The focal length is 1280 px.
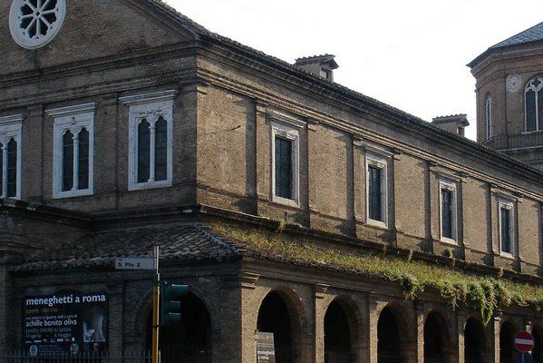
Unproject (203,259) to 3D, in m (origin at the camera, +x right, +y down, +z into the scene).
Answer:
(-1.73, 1.97, 32.50)

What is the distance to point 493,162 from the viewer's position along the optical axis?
2075 inches

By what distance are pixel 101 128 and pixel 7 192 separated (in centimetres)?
399

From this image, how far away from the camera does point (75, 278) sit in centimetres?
3386

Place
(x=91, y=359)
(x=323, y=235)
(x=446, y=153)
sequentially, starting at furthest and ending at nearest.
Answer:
(x=446, y=153)
(x=323, y=235)
(x=91, y=359)

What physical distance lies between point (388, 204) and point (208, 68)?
1071 centimetres

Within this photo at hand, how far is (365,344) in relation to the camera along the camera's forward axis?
37926mm

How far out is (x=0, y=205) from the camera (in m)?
33.8

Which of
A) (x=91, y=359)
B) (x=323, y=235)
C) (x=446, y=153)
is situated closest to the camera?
(x=91, y=359)

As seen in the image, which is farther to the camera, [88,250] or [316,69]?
[316,69]

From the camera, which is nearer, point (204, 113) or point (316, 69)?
point (204, 113)

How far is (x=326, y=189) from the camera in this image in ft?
136

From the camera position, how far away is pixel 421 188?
47.0 metres

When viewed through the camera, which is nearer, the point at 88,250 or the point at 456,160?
the point at 88,250

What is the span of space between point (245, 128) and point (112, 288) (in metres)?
7.19

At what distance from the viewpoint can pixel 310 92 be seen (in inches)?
1615

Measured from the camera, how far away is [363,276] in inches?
1492

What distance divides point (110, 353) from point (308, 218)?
377 inches

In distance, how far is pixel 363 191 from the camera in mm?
43176

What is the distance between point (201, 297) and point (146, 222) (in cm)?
445

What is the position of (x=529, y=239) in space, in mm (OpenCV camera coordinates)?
(11257, 2507, 55460)

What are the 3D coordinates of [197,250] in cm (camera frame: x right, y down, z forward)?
(-192, 179, 3295)

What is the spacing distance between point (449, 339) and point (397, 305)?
174 inches
